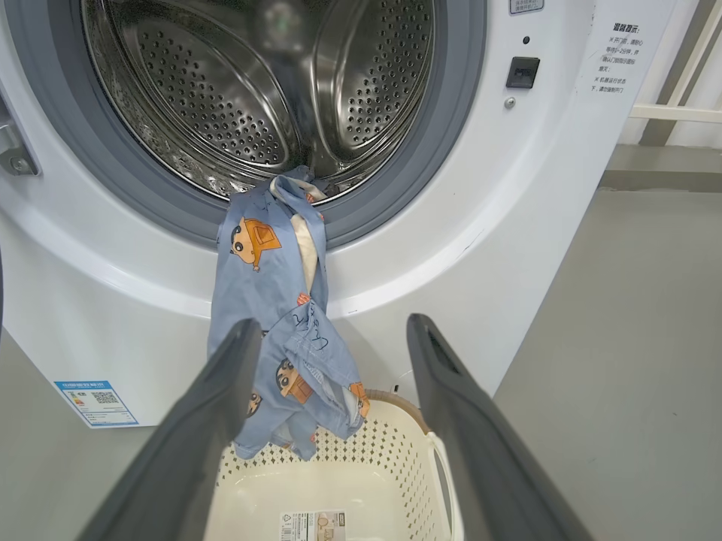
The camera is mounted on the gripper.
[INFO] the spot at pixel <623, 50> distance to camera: 248 mm
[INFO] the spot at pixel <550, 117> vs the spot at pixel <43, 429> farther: the spot at pixel <43, 429>
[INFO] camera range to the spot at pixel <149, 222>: 305 mm
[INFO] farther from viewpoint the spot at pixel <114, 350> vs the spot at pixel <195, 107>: the spot at pixel <195, 107>
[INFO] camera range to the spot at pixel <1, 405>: 501 mm
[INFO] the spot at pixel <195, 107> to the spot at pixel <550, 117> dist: 495 mm
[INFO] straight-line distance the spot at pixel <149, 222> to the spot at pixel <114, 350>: 165 mm
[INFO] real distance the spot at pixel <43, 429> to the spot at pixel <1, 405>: 96 mm
